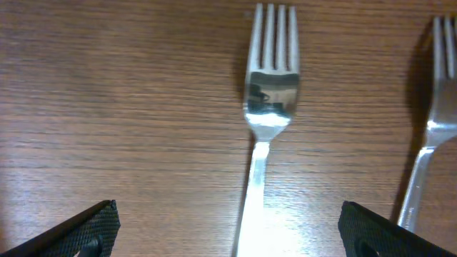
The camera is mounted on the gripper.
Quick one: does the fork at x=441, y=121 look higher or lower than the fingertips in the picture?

higher

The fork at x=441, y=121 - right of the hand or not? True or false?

true

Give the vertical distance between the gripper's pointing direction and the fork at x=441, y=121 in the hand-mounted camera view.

0.022 m up

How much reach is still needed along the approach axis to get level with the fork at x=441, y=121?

~0.044 m

